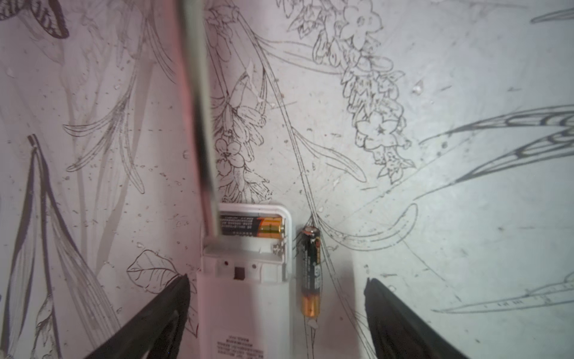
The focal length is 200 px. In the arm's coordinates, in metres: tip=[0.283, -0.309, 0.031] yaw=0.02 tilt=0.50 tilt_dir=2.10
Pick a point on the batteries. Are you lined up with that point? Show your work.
Batteries: pixel (311, 270)
Going straight down, the gripper lands at: (279, 279)
Offset right in the picture ≈ 0.016 m
Offset up in the picture ≈ 0.005 m
Picture right, in the arm's axes = (cos(yaw), sin(yaw)) = (cos(0.02), sin(0.02)) = (1.000, 0.020)
Picture up, in the arm's axes = (-sin(yaw), cos(yaw)) = (-0.020, 1.000)
Move = offset right × picture right + offset up × picture up = 0.016 × (1.000, 0.020) + 0.005 × (-0.020, 1.000) = (0.016, 0.005) m
New position = tip + move = (0.283, -0.309) + (0.016, 0.005) = (0.299, -0.304) m
Distance to move = √(0.016² + 0.005²) = 0.017 m
Lined up (within 0.02 m)? 0.017 < 0.02, so yes
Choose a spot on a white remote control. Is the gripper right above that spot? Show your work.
White remote control: pixel (245, 310)
Going straight down, the gripper lands at: (279, 279)
Offset right in the picture ≈ -0.018 m
Offset up in the picture ≈ -0.018 m
Picture right, in the arm's axes = (cos(yaw), sin(yaw)) = (cos(0.02), sin(0.02)) = (1.000, 0.020)
Picture up, in the arm's axes = (-sin(yaw), cos(yaw)) = (-0.020, 1.000)
Move = offset right × picture right + offset up × picture up = -0.018 × (1.000, 0.020) + (-0.018) × (-0.020, 1.000) = (-0.018, -0.018) m
New position = tip + move = (0.283, -0.309) + (-0.018, -0.018) = (0.265, -0.327) m
Distance to move = √((-0.018)² + (-0.018)²) = 0.025 m
Lined up (within 0.02 m)? 0.025 ≥ 0.02, so no
